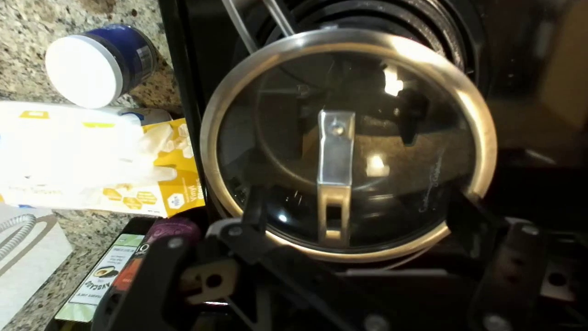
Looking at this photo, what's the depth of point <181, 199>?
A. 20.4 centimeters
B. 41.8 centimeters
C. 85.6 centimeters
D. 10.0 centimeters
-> B.
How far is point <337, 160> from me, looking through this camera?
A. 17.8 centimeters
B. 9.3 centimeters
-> A.
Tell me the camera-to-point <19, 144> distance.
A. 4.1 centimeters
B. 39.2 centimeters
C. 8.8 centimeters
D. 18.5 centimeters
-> B.
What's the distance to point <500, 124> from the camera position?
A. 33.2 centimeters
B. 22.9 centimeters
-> A.
